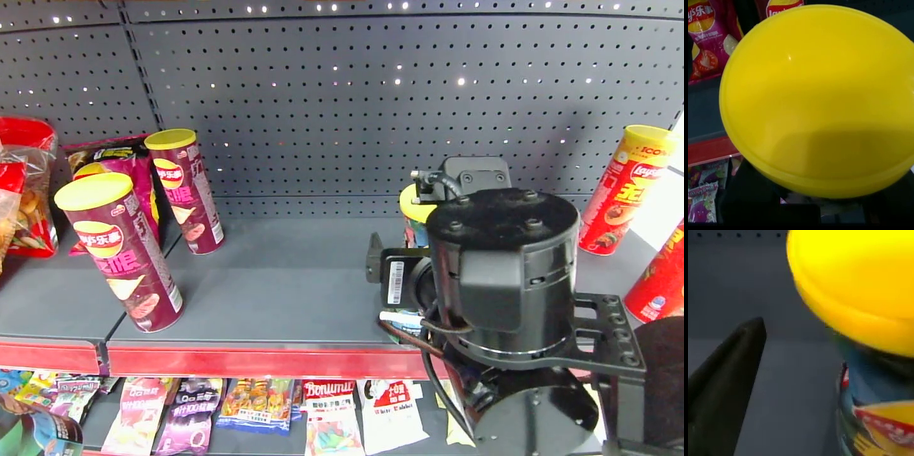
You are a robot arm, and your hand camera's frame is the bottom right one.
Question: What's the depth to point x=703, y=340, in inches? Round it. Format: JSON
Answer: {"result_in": 13}

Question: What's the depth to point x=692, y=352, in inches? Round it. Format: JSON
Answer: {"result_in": 13}

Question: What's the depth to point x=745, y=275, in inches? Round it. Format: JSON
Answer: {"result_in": 15}

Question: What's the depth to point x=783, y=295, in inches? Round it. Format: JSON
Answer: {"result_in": 14}

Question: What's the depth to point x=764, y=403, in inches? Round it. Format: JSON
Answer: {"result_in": 11}

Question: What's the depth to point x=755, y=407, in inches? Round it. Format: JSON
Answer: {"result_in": 11}

